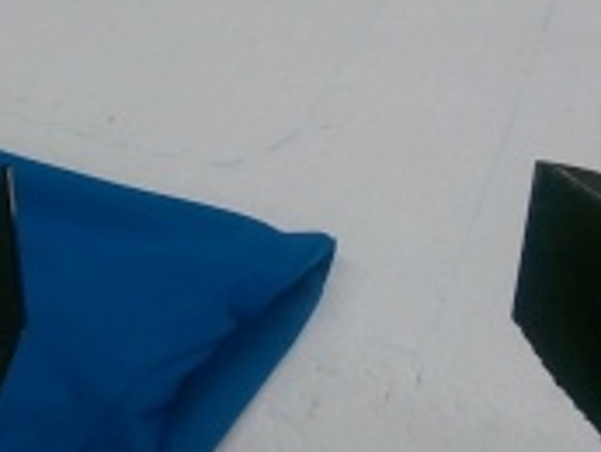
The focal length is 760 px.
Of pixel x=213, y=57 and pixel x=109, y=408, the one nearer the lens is pixel x=109, y=408.
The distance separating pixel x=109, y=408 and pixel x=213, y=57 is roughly 18.1 centimeters.
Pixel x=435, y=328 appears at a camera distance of 22.9 centimeters.
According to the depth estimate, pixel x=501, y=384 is 21.5 centimeters from the camera.
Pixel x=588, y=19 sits 34.0 centimeters from the camera.
